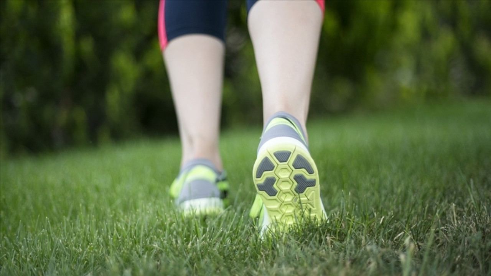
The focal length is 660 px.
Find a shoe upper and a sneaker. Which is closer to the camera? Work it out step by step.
Shoe upper: at (199, 182), depth ≈ 111.0 cm
Sneaker: at (285, 177), depth ≈ 87.9 cm
Compare the depths: 87.9 < 111.0
Closer to the camera: sneaker
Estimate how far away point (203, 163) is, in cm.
114.4
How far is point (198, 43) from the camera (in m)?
1.187
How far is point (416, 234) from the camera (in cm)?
86.4
